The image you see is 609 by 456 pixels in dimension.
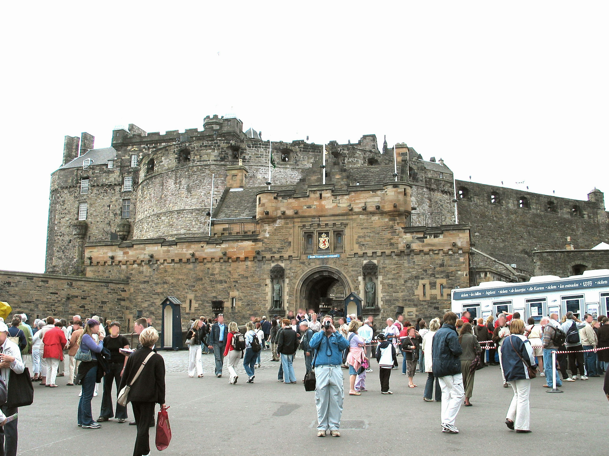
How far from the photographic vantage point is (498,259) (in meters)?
43.4

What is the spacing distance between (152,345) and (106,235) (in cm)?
4574

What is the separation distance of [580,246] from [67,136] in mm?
47248

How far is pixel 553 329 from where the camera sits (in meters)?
11.8

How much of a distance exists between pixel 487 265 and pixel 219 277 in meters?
17.4

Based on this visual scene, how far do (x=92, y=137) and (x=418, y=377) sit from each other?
173 feet

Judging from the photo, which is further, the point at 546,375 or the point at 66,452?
the point at 546,375

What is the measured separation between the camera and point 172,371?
14.7 metres

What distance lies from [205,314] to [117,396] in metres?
17.3

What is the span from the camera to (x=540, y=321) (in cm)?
1452

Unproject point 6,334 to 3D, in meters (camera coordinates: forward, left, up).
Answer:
(5.70, 2.84, -1.02)

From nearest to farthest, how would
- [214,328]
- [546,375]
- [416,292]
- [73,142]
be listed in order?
1. [546,375]
2. [214,328]
3. [416,292]
4. [73,142]

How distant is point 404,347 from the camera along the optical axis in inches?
471

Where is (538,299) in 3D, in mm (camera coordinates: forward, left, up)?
(17688, -6923, -2111)

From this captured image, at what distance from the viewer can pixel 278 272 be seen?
25672 mm

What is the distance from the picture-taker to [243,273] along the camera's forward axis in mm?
26141

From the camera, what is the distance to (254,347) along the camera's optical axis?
12727 millimetres

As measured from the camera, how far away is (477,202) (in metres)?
46.6

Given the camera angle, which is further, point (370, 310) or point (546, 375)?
point (370, 310)

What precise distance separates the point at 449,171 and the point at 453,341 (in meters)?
41.5

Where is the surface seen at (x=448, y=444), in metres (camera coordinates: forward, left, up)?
(6.80, -1.64, -2.46)

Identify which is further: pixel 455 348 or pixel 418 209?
pixel 418 209

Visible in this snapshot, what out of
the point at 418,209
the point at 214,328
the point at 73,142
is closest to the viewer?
the point at 214,328
